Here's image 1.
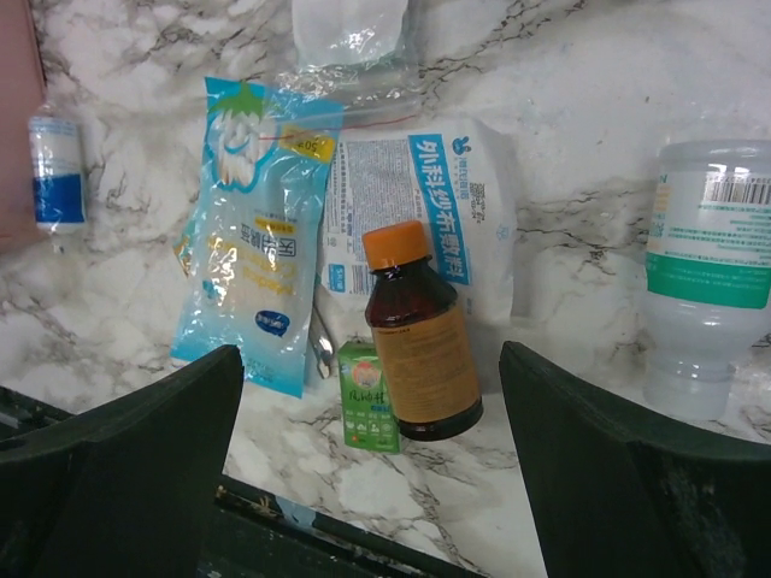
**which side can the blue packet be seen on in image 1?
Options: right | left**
left

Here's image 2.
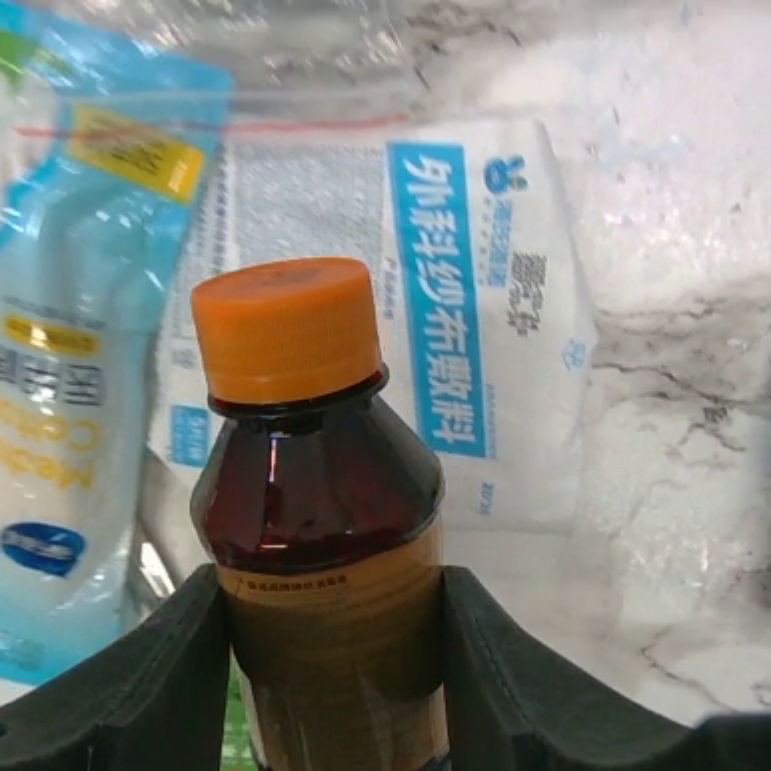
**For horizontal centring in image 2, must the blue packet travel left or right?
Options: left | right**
right

